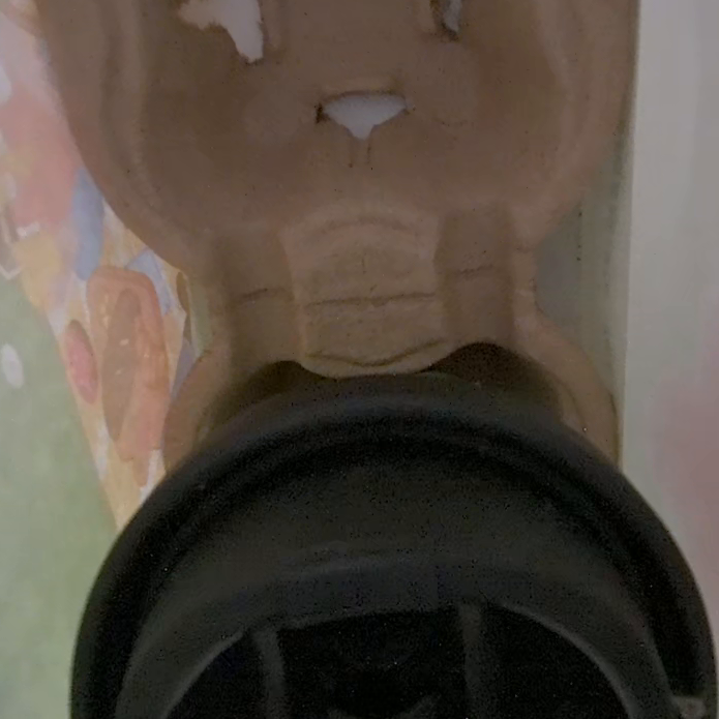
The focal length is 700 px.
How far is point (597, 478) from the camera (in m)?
0.083
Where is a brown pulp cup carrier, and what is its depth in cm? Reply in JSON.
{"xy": [353, 247], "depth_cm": 14.7}
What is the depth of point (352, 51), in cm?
15.8
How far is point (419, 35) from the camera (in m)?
0.155
